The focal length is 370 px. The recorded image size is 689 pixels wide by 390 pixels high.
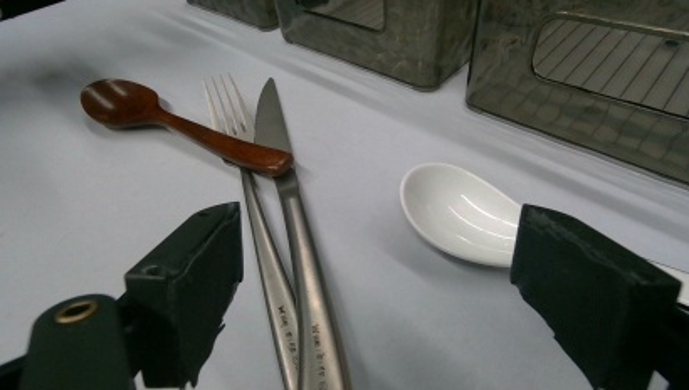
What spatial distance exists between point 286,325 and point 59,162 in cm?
19.7

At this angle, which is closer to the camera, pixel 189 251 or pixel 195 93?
pixel 189 251

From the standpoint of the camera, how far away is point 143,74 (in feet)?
0.97

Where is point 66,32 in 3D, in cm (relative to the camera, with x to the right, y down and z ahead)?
(-29.4, -17.1, 38.0)

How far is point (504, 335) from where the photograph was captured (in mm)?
127

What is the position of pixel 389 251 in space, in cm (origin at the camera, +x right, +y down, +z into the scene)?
(1.9, 2.4, 15.6)

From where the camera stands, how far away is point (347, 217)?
0.562ft

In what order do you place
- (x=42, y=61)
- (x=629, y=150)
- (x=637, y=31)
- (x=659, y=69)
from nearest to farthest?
(x=637, y=31)
(x=629, y=150)
(x=659, y=69)
(x=42, y=61)

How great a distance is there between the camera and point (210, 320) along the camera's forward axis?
0.07 m

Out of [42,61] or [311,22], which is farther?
[42,61]

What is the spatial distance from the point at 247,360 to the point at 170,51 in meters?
0.29

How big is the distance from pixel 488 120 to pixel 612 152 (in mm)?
61

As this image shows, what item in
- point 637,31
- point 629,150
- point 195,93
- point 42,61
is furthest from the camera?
point 42,61

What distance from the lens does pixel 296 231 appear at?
164 mm

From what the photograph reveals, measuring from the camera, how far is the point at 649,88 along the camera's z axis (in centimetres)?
20.7

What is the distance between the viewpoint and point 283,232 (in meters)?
0.17

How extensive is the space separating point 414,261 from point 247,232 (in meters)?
0.08

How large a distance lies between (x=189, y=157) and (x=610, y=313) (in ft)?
0.69

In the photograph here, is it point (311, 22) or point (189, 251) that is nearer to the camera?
point (189, 251)

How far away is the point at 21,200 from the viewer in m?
0.21

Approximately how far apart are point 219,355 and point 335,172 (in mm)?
101

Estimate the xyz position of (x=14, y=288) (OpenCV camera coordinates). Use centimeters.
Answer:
(-15.3, 4.3, 16.7)

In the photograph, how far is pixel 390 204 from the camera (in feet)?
0.57
